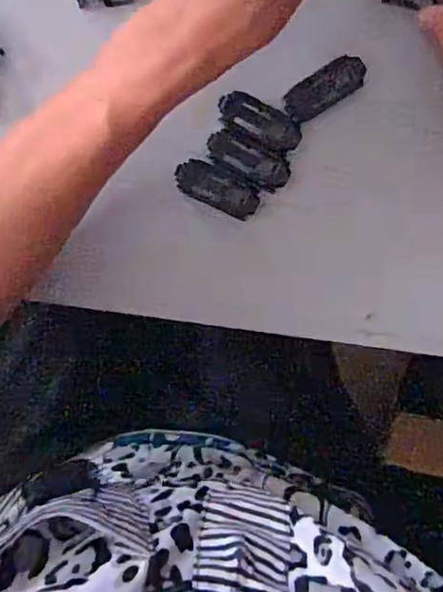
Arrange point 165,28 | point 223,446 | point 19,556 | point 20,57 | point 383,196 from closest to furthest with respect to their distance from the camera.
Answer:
1. point 165,28
2. point 19,556
3. point 20,57
4. point 383,196
5. point 223,446

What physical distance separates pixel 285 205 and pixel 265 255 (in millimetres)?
35

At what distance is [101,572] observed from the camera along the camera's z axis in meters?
0.233

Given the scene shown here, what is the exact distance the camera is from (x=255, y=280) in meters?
0.345

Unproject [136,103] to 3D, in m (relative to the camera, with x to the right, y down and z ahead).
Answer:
(-0.038, -0.086, 0.226)

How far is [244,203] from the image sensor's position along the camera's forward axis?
12.18 inches

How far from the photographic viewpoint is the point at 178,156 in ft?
1.022

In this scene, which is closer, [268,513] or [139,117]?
[139,117]

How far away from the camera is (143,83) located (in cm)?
22.4

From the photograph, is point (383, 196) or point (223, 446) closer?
point (383, 196)

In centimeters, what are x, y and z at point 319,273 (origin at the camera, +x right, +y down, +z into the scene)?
(6.3, -1.6, 34.4)

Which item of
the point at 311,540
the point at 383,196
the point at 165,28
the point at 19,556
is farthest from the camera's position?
the point at 383,196

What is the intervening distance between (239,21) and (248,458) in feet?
1.044

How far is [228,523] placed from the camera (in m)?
0.274

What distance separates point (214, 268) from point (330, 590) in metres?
0.175

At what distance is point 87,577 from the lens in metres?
0.232

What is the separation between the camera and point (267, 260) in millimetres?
344

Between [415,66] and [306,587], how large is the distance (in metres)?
0.276

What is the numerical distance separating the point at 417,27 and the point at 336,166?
0.305 feet

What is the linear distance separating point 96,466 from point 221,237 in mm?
193

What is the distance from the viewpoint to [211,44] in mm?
219

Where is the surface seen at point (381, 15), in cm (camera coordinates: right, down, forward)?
(9.5, -16.6, 29.3)

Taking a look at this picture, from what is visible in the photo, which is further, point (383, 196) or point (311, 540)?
point (383, 196)
